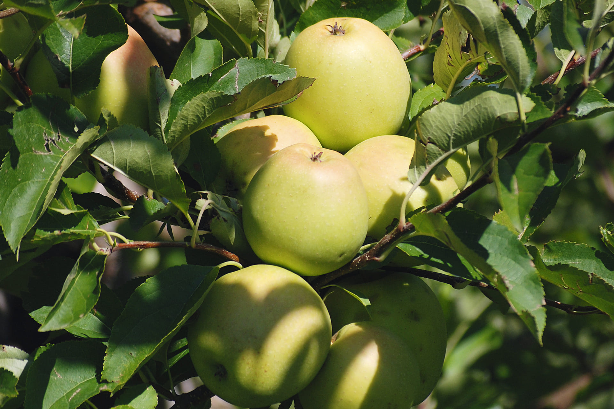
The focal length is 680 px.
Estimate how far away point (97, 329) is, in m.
0.388
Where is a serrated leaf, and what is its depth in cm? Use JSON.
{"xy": [491, 259], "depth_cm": 33.7}
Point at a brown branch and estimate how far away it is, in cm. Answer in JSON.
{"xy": [485, 285], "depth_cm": 41.9}
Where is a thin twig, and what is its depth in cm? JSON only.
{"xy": [177, 245], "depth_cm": 37.5}
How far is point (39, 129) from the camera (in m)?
0.341
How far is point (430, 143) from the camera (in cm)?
35.8
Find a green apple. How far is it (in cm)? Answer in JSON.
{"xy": [349, 82], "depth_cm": 41.7}
